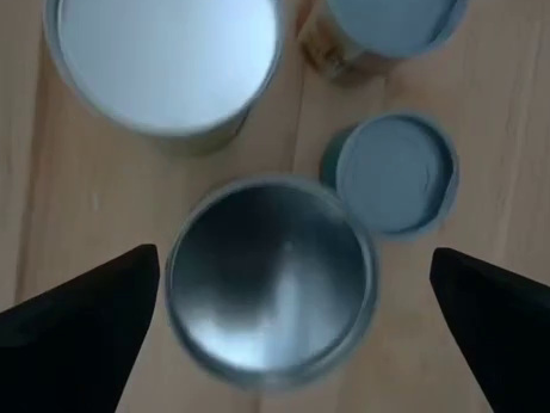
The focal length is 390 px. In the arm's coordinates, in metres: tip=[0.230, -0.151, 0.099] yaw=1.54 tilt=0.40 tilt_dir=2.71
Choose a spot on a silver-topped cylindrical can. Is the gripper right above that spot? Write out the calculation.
Silver-topped cylindrical can: pixel (272, 278)
Spot straight below the gripper: (294, 263)
Gap right in the image ≈ -0.007 m
Gap up in the image ≈ -0.005 m
Image right, in the arm's axes = (cos(yaw), sin(yaw)) = (cos(1.54), sin(1.54)) = (0.031, 1.000)
Image up, in the arm's axes = (-sin(yaw), cos(yaw)) = (-1.000, 0.031)
Move = gap right × image right + gap up × image up = -0.007 × (0.031, 1.000) + (-0.005) × (-1.000, 0.031) = (0.005, -0.007) m
New position = tip + move = (0.230, -0.151) + (0.005, -0.007) = (0.235, -0.158) m
Distance to move = √(0.005² + (-0.007)²) = 0.009 m
Lined up (within 0.02 m)? 0.009 < 0.02, so yes
